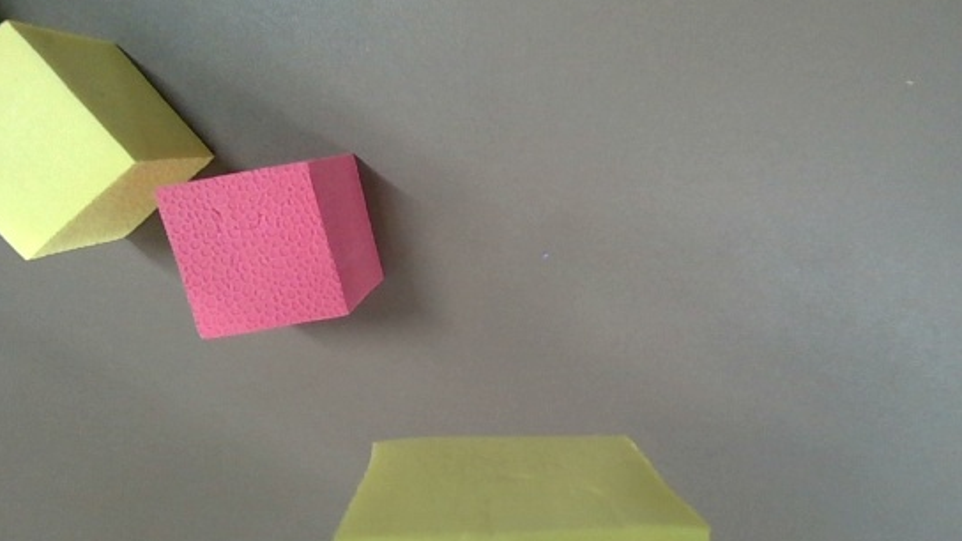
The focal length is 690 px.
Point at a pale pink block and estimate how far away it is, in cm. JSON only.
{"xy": [274, 244], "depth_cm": 25.8}
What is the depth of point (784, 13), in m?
0.298
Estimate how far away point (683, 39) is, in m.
0.300
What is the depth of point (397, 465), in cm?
14.1
